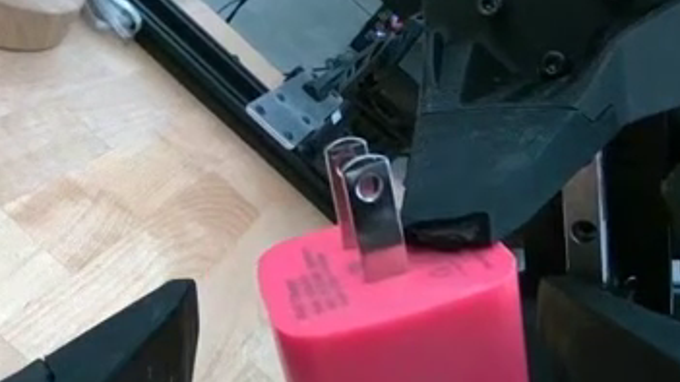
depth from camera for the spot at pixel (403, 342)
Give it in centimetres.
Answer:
Roughly 8.1 cm from the viewpoint.
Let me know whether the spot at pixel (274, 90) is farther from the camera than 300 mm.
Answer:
yes
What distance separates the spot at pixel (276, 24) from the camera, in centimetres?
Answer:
The spot at pixel (276, 24) sits about 312.5 cm away.
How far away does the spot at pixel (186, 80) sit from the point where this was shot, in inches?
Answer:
The spot at pixel (186, 80) sits about 19.6 in away.
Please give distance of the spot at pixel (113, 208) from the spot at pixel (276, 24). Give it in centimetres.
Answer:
Around 291.4 cm.
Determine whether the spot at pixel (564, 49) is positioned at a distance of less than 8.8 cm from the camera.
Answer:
no
